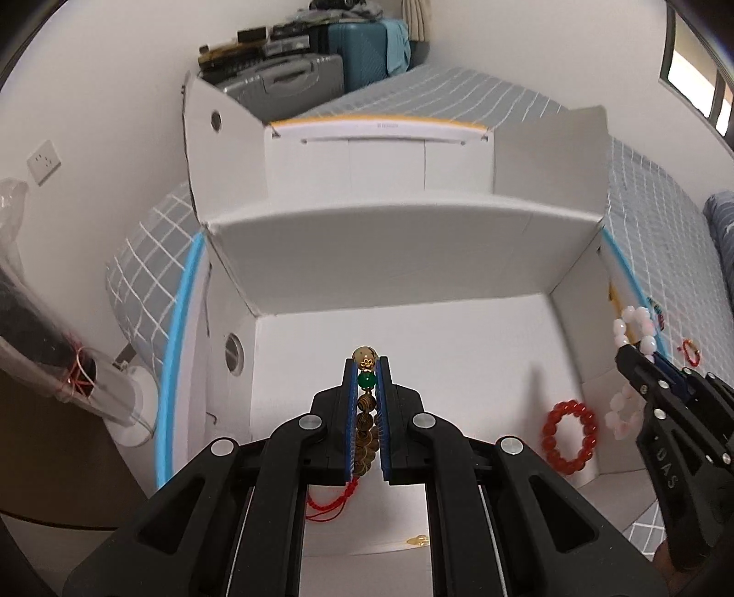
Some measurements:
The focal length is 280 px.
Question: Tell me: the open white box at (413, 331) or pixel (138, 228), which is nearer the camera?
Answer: the open white box at (413, 331)

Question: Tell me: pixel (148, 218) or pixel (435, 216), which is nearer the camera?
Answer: pixel (435, 216)

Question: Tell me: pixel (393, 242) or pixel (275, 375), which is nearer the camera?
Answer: pixel (393, 242)

